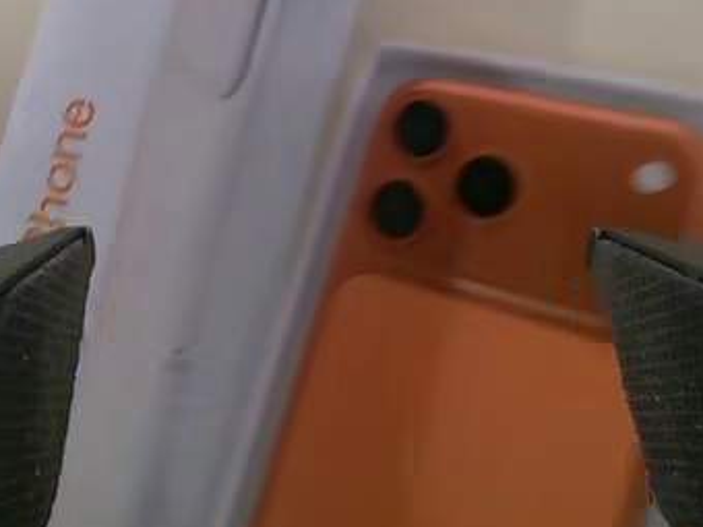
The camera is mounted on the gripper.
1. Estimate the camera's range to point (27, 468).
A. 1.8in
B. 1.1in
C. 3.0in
C
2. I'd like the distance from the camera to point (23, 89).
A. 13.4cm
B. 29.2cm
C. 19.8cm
A
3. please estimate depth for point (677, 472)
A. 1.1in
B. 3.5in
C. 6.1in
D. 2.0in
B
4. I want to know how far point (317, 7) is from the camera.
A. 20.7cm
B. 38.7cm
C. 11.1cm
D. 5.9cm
A
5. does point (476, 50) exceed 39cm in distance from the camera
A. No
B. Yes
A
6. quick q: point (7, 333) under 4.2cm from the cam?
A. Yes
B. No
B
